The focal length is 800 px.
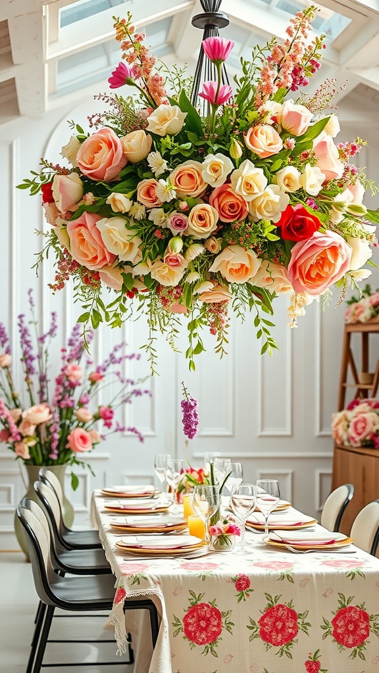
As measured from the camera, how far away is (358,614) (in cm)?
229

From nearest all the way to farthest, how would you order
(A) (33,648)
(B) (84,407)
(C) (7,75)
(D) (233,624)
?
(D) (233,624)
(A) (33,648)
(C) (7,75)
(B) (84,407)

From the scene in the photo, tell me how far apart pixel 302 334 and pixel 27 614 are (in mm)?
2971

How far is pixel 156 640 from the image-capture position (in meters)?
2.26

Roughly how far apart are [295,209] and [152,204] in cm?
33

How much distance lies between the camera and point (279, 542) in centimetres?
262

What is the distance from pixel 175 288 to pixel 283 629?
1.04 meters

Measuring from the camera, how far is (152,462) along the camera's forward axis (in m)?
5.95

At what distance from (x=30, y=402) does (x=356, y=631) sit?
3959 mm

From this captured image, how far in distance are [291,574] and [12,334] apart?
409cm

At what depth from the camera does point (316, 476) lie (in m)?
6.18

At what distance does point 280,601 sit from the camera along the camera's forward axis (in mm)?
2275

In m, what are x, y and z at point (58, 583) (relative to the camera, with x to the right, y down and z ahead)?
(-0.53, 1.00, 3.22)

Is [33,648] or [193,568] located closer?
[193,568]

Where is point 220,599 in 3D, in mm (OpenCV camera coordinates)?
(89, 746, 2260)

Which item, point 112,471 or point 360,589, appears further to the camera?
point 112,471

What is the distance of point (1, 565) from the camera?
548 centimetres

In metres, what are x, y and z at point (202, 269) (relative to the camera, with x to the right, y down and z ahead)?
(0.03, -0.16, 1.93)

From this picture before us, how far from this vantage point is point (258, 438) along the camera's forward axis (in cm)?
616

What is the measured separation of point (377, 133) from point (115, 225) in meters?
4.81

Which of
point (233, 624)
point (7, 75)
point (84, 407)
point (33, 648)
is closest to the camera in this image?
point (233, 624)

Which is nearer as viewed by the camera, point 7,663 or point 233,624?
point 233,624

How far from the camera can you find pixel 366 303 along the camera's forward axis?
5535mm
